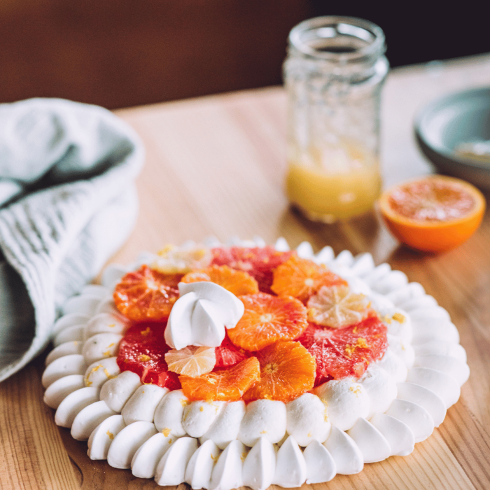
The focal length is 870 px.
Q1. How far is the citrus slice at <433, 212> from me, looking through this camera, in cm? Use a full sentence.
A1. The camera sees the citrus slice at <433, 212> at a depth of 60.7 cm.

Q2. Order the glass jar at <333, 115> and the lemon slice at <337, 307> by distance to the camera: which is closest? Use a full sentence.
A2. Measured from the camera, the closer of the glass jar at <333, 115> and the lemon slice at <337, 307> is the lemon slice.

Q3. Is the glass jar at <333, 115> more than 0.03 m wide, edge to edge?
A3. Yes

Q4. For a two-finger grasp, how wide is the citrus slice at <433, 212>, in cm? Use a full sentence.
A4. Width-wise, the citrus slice at <433, 212> comes in at 7.2 cm.

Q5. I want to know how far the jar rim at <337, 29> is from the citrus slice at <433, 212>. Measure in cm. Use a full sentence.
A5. A straight line from the jar rim at <337, 29> to the citrus slice at <433, 212> would be 15.6 cm long.

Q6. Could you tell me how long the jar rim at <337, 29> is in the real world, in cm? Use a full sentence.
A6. A ruler laid along the jar rim at <337, 29> would read about 6.9 cm.

